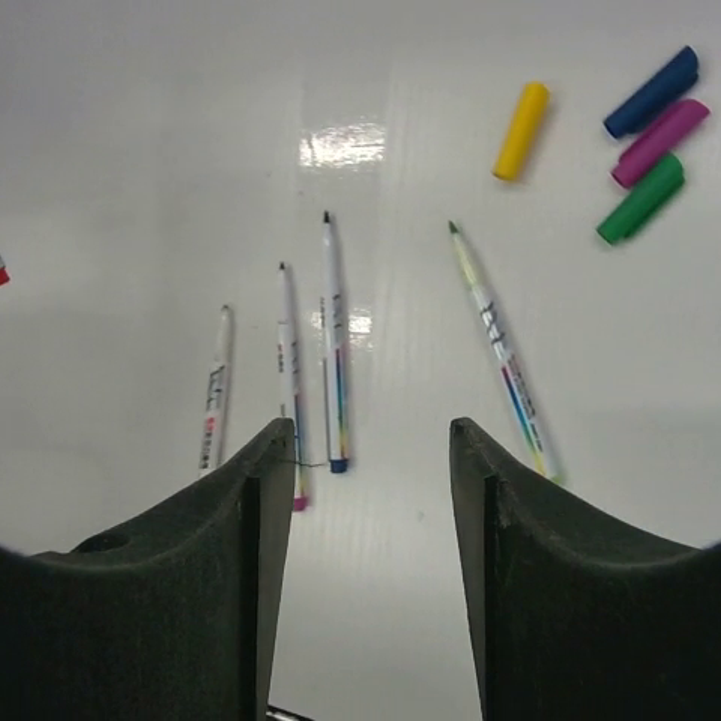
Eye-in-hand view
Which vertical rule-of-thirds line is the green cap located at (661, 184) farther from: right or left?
left
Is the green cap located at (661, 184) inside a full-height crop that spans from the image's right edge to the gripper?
yes
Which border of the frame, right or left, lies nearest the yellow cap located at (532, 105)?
right
